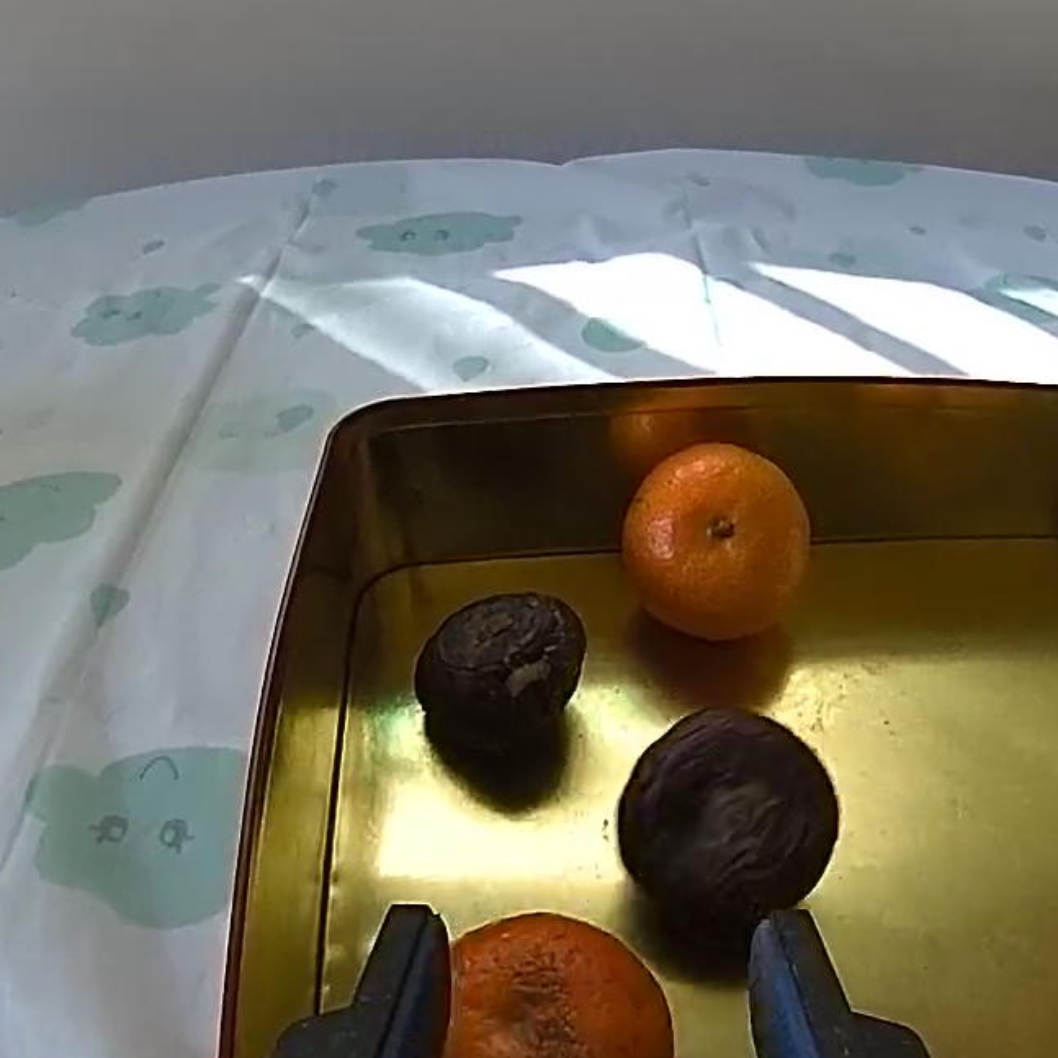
**If this photo were flipped upside down, would the dark round fruit at (730, 816) appear above the orange at (712, 520)?
A) yes
B) no**
A)

**If the photo were rotated 360 degrees, which side would the orange at (712, 520) end up on, right or left?
A) right
B) left**
A)

**Looking from the bottom of the picture upward, is the orange at (712, 520) seen earlier than the dark round fruit at (730, 816)?
A) yes
B) no**
B)

